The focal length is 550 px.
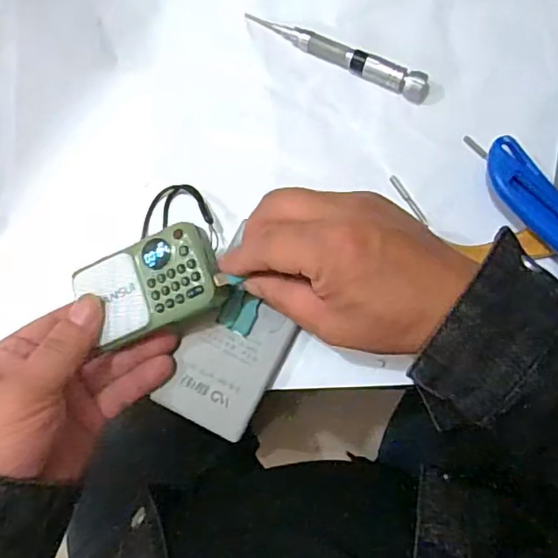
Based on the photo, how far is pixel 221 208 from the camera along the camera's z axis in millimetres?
403

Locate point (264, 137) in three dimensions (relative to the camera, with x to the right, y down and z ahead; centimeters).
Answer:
(-1.0, -10.8, 41.7)

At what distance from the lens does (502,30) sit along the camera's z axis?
0.411m

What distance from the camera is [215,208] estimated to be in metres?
0.402

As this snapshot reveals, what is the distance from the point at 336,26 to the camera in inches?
16.39

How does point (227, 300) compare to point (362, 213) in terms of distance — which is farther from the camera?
point (227, 300)

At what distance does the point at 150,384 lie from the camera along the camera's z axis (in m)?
0.362

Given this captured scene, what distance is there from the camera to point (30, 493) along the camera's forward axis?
0.310 meters

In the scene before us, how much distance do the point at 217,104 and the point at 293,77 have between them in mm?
61

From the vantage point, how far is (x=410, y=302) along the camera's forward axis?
278 millimetres

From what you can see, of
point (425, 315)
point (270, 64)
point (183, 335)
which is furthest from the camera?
point (270, 64)

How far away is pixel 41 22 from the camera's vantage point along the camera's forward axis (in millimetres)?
389

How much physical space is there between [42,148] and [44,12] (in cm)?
9.4

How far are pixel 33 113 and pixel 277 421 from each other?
798mm

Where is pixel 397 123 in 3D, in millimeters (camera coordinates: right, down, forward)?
(89, -116, 401)

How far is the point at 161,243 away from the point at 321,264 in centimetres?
11.1

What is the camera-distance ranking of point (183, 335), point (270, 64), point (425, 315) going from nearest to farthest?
point (425, 315) → point (183, 335) → point (270, 64)

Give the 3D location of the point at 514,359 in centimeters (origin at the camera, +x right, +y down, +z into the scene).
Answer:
(11.8, 4.0, 27.1)

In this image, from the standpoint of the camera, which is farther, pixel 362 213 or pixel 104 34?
pixel 104 34

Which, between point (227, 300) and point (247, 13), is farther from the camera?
point (247, 13)

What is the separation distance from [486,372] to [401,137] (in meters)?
0.197

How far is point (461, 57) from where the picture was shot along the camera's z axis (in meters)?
0.409

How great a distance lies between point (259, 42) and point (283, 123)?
0.067 metres
